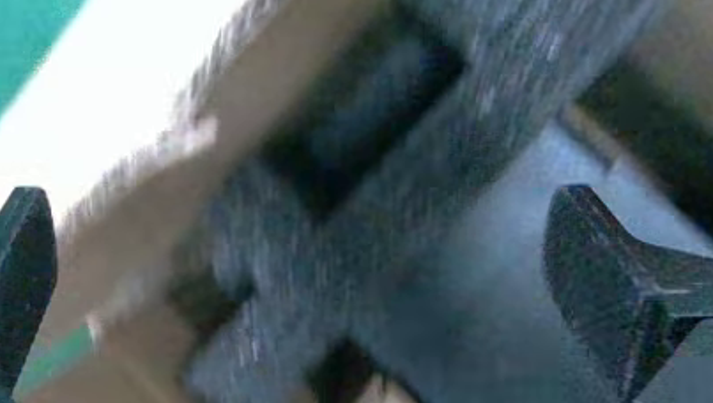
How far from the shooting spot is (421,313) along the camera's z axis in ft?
1.403

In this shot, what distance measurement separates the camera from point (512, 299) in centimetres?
42.1

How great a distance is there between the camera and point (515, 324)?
424 millimetres

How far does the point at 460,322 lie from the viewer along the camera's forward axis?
42.7 centimetres

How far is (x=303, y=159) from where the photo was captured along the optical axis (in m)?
0.345

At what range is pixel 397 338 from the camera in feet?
1.419

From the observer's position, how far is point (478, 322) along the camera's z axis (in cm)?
42.6

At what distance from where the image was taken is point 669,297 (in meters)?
0.125

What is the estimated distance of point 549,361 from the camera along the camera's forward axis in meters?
0.428
